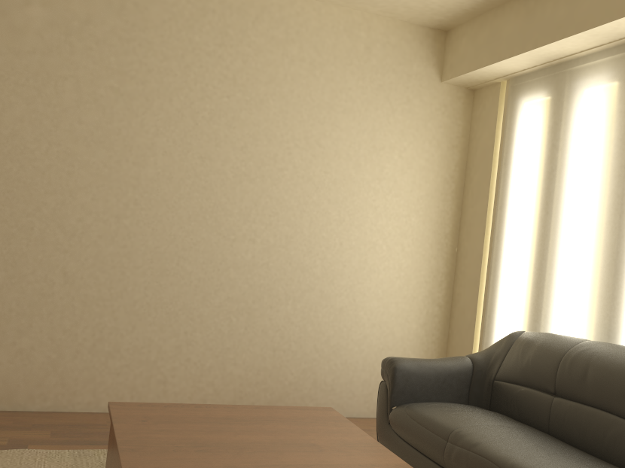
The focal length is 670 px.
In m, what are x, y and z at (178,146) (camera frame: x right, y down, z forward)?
(-0.90, -0.59, 4.49)

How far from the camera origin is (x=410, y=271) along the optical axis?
5.12 meters

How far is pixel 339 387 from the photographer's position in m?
4.95

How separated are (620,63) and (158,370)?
344cm

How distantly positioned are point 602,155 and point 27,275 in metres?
3.57

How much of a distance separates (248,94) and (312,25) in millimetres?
705

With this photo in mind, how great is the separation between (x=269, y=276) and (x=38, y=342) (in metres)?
1.57

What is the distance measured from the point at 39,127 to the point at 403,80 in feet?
8.58

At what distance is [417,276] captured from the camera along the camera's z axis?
5142 mm

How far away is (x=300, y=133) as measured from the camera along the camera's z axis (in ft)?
15.7

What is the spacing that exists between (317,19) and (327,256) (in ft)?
5.64

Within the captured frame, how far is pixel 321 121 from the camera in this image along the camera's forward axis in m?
4.84

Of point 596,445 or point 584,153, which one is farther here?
point 584,153

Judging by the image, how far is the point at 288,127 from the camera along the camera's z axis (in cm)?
475

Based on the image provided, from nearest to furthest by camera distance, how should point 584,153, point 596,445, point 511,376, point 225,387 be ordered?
point 596,445 → point 511,376 → point 584,153 → point 225,387

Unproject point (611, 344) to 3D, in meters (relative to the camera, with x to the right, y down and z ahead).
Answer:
(1.50, 0.55, 3.39)

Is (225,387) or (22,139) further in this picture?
(225,387)

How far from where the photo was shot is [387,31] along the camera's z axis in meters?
5.00

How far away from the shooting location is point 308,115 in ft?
15.8

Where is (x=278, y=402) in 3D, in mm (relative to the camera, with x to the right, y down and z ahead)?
(-245, 1202, 4786)

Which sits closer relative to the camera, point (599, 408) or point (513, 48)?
point (599, 408)

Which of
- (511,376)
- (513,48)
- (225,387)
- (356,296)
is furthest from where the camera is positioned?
(356,296)

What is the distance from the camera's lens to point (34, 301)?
4.21 m
